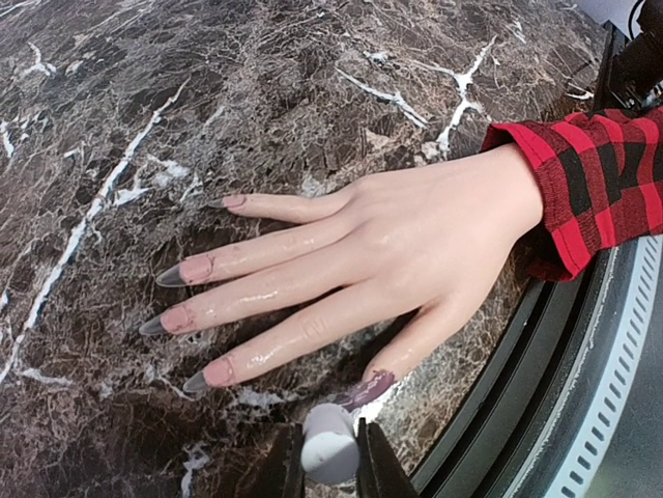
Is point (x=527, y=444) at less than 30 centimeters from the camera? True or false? True
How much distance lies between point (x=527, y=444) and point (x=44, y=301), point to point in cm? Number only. 27.3
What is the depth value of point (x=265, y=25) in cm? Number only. 22.4
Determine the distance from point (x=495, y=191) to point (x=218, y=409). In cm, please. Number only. 16.7
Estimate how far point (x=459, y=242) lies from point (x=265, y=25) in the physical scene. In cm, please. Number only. 20.4
